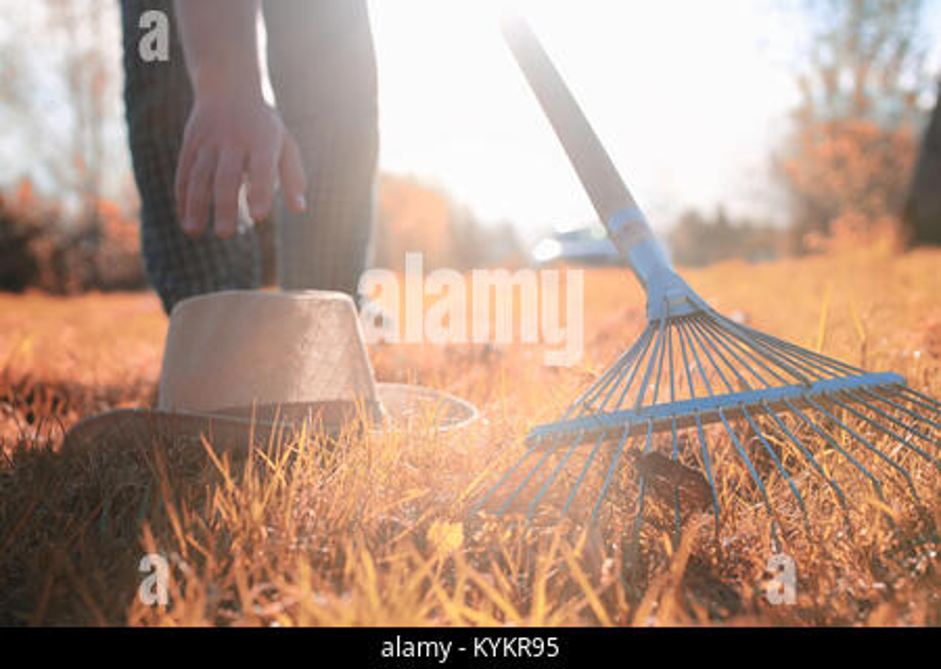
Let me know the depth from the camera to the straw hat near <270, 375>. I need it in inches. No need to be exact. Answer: 27in from the camera.
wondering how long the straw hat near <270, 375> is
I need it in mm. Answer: close to 310mm
